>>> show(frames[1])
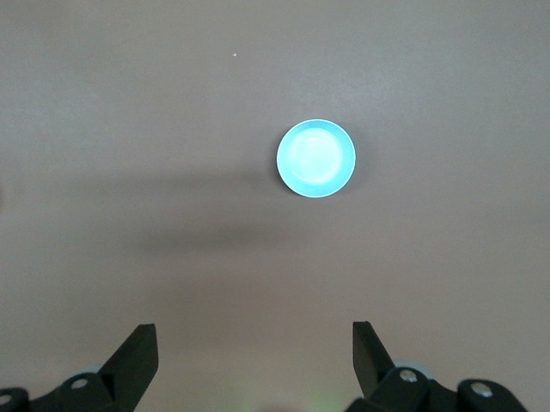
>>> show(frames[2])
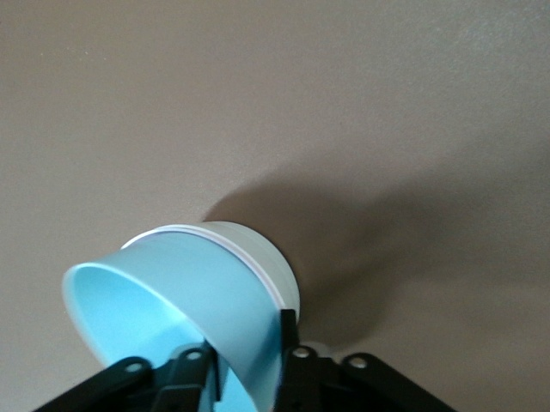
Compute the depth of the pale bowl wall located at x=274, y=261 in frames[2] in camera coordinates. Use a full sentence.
The z-distance from the camera to the pale bowl wall located at x=274, y=261 in frames[2] is 17.4 centimetres.
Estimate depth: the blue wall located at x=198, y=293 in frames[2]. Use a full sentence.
The blue wall located at x=198, y=293 in frames[2] sits 13.1 centimetres from the camera.
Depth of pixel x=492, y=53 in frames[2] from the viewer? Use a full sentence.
The depth of pixel x=492, y=53 in frames[2] is 13.7 centimetres.
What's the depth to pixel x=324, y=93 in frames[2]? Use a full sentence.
The z-distance from the camera to pixel x=324, y=93 in frames[2] is 16.6 centimetres.
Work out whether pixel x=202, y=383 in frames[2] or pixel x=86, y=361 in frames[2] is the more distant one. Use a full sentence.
Looking at pixel x=202, y=383 in frames[2] and pixel x=86, y=361 in frames[2], the one further back is pixel x=86, y=361 in frames[2].
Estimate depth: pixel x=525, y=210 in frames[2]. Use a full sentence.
The camera is separated from pixel x=525, y=210 in frames[2] by 14.4 centimetres.
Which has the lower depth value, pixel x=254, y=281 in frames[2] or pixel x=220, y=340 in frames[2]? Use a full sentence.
Pixel x=254, y=281 in frames[2] and pixel x=220, y=340 in frames[2] differ in depth, and the closer of them is pixel x=220, y=340 in frames[2].
